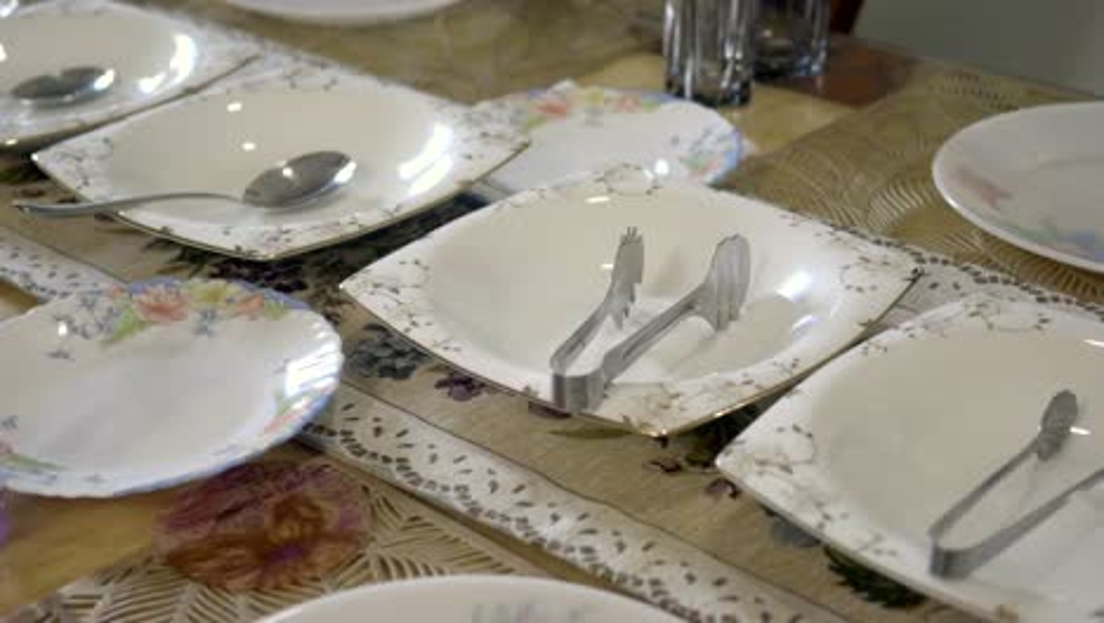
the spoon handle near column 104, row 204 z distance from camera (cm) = 118.7
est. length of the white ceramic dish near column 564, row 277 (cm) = 26.8
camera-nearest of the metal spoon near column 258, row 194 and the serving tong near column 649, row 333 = serving tong
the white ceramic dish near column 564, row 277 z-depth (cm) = 112.6
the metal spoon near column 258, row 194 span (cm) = 19.1
